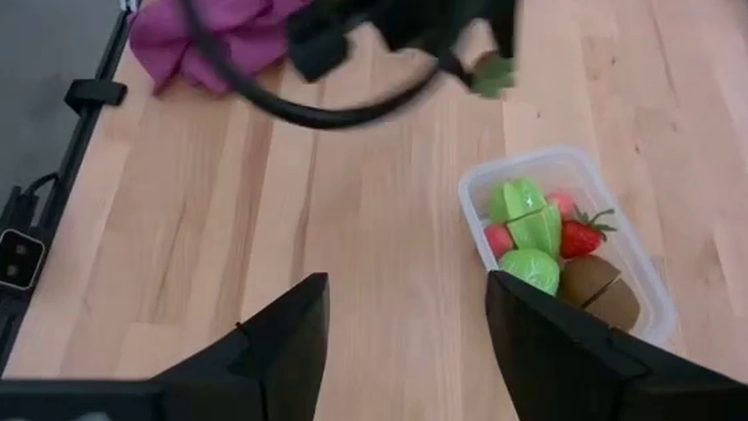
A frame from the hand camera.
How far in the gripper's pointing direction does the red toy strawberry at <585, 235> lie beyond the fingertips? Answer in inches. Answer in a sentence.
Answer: The approach-axis offset between the TCP and the red toy strawberry at <585, 235> is 9.2 in.
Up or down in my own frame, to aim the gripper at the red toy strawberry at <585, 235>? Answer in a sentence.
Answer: For pointing at the red toy strawberry at <585, 235>, the required vertical shift in the gripper frame is down.
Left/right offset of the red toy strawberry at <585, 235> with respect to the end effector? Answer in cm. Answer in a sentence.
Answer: The side-to-side move that centers the gripper on the red toy strawberry at <585, 235> is 17.1 cm right.
